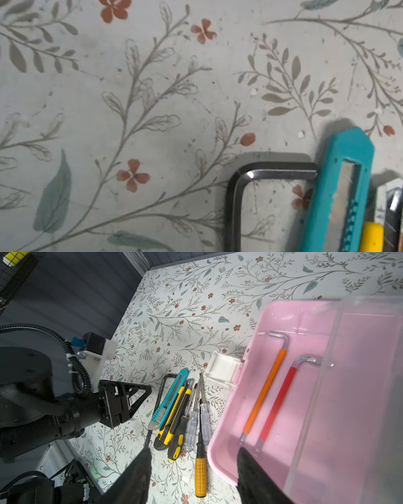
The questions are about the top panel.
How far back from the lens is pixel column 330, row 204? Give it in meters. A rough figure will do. Approx. 0.14 meters.
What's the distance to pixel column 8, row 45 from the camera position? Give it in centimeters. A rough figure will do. Approx. 16 centimeters.
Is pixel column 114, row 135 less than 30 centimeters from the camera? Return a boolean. True
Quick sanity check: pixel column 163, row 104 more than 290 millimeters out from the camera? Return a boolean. False
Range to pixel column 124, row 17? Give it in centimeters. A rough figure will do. Approx. 16 centimeters.
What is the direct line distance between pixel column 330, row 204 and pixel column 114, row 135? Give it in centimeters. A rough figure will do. Approx. 11 centimeters.
